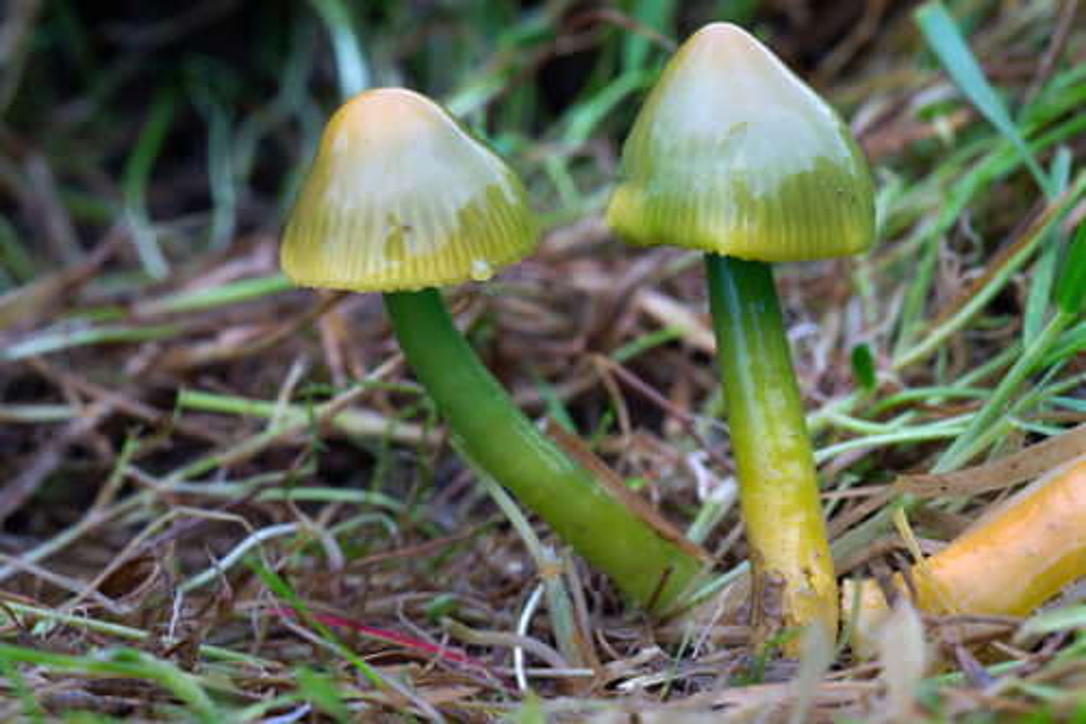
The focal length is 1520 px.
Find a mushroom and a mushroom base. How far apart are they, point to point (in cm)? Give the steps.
Mushroom: at (746, 220), depth ≈ 11.1 cm
Mushroom base: at (772, 455), depth ≈ 12.3 cm
Difference in the image plane ≈ 1.8 cm
Depth difference = 12.3 − 11.1 = 1.2 cm
Total distance = √(difference in the image plane² + depth difference²) = √(1.8² + 1.2²) = 2.2 cm
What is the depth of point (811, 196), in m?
0.11
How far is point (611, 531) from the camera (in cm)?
13.2
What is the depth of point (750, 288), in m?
0.12
